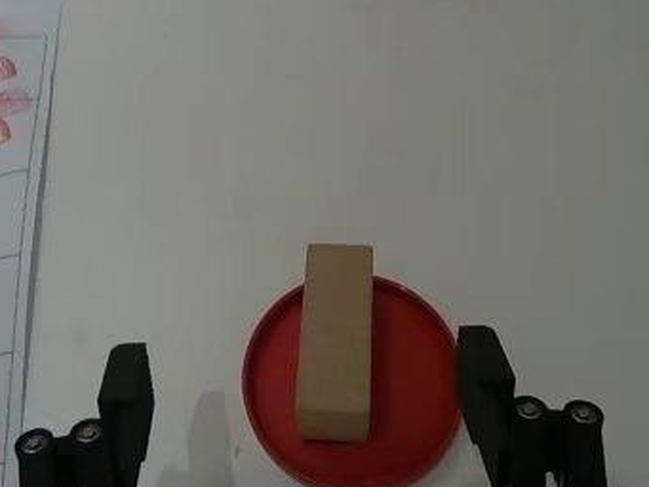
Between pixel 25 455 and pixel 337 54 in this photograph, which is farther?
pixel 337 54

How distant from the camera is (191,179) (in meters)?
0.260

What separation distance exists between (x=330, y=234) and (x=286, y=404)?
0.191ft

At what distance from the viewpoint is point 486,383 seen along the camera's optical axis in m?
0.164

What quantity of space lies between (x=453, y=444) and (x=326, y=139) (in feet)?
0.361

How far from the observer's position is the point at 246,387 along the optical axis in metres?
0.221

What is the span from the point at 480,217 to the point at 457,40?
0.250 feet

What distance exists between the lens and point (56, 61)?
28.4cm

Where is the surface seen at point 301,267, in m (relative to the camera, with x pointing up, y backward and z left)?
(-0.007, -0.245, 0.008)

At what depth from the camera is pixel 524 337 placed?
23.4cm

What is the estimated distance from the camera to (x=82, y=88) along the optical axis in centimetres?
27.8

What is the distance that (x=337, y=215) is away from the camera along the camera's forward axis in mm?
253

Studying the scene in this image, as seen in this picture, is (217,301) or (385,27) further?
(385,27)

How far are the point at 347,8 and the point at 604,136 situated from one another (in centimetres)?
10.8

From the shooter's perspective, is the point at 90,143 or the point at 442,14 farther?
the point at 442,14

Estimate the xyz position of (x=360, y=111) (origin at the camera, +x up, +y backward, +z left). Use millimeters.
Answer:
(48, -271, -13)

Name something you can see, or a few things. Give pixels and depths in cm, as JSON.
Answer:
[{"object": "stamp", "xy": [337, 343], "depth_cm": 19.8}]

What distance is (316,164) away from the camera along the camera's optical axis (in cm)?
26.2
